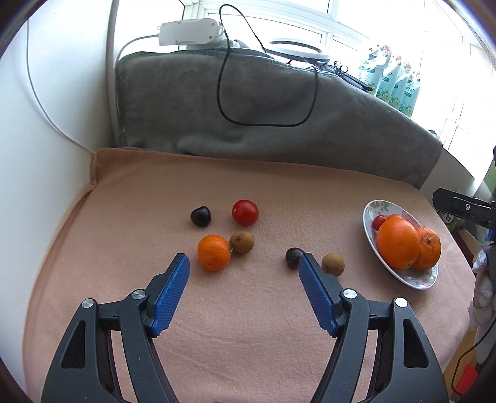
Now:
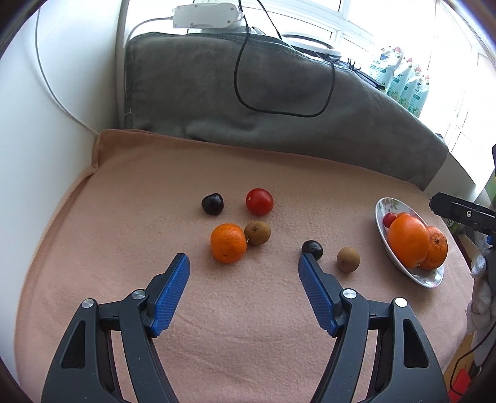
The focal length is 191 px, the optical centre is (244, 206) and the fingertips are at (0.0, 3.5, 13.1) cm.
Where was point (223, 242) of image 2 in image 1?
[208, 252]
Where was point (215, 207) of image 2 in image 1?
[203, 220]
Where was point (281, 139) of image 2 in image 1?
[268, 149]
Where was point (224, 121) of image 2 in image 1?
[211, 134]
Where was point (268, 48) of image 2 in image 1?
[249, 61]
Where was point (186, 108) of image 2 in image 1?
[175, 124]
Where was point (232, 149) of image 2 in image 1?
[221, 161]
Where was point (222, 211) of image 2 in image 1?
[210, 223]
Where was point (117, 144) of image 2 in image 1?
[113, 161]
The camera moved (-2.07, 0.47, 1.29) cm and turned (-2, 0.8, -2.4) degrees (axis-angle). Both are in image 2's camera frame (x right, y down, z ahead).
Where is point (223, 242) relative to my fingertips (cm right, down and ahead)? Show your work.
Match in image 1: (208, 252)
Lens distortion: too large to triangulate
Depth ≈ 16.3 cm
Right of the camera = (x - centre x) * depth / focal length = (223 - 244) * 16.3 / 191 = -1.8 cm
Down from the camera = (y - centre y) * depth / focal length = (242 - 206) * 16.3 / 191 = 3.1 cm
Offset = (right, down, depth) - fingertips = (-1.8, 3.1, 16.3) - (0.0, 3.5, 13.1) = (-1.8, -0.4, 3.2) cm
If I closed now, would that point be between the fingertips? no
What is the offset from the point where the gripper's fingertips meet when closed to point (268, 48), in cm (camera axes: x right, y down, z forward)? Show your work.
Match in image 1: (249, 61)
Lens distortion: too large to triangulate
Depth ≈ 20.0 cm
Right of the camera ≈ 3.4 cm
Down from the camera ≈ -22.2 cm
Offset = (right, down, depth) - fingertips = (3.4, -22.2, 20.0) - (0.0, 3.5, 13.1) = (3.4, -25.7, 6.9) cm
If I closed now, would that point be between the fingertips? no
